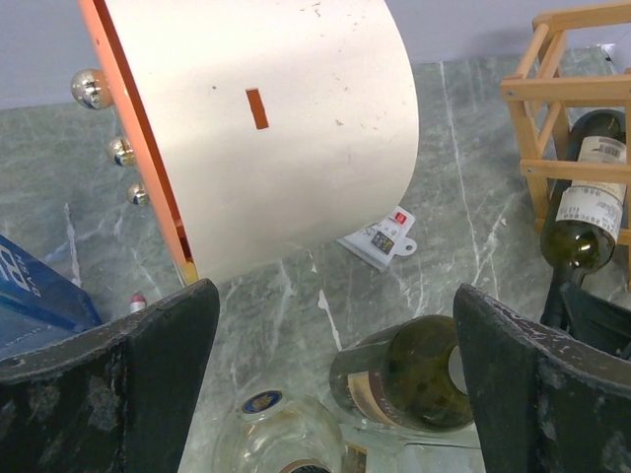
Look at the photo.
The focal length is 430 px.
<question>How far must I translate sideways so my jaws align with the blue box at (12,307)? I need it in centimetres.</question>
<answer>My estimate is 17.5cm to the left.</answer>
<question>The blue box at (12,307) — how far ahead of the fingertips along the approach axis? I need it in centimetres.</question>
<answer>I'd say 3.0cm.</answer>
